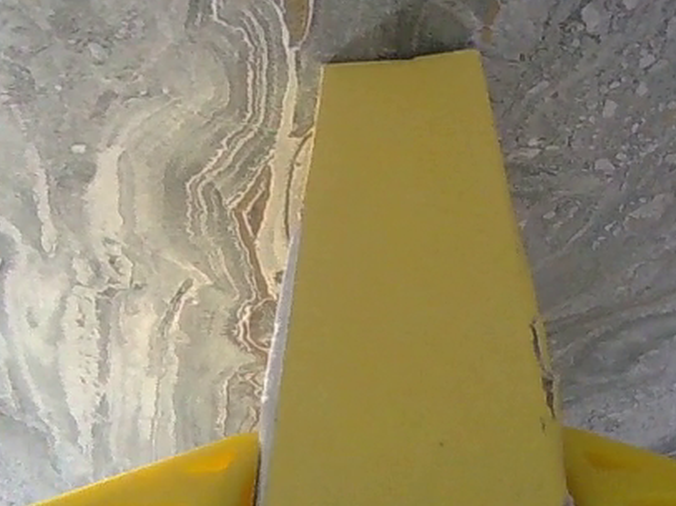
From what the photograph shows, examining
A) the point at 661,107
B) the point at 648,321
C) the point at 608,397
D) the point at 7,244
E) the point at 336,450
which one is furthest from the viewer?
the point at 608,397

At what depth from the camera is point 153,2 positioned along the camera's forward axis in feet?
0.38

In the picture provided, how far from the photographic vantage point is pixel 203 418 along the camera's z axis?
221 mm

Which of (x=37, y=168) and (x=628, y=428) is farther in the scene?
(x=628, y=428)

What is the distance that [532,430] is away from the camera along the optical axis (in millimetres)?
67

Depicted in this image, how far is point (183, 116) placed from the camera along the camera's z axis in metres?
0.14

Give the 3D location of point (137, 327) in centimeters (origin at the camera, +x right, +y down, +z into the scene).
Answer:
(-5.5, 2.0, 18.5)

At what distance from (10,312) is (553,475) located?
157mm

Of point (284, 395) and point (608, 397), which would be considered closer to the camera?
point (284, 395)

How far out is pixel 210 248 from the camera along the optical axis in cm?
16.3

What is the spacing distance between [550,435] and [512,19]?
8.3 cm

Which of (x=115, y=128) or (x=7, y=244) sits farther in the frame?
(x=7, y=244)

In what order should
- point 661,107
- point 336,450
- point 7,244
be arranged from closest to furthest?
point 336,450
point 661,107
point 7,244

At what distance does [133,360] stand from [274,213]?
73 millimetres

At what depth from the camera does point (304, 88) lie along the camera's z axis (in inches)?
5.12

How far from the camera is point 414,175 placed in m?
0.10

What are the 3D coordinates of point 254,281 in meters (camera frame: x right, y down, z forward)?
(-0.021, 0.007, 0.172)

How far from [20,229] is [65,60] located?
49mm

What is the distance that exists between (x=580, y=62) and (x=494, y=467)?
9.2cm

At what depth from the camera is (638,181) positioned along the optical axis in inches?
5.86

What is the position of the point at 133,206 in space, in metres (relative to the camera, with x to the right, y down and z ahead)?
(-0.046, -0.011, 0.152)

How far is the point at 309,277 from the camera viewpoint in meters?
0.08
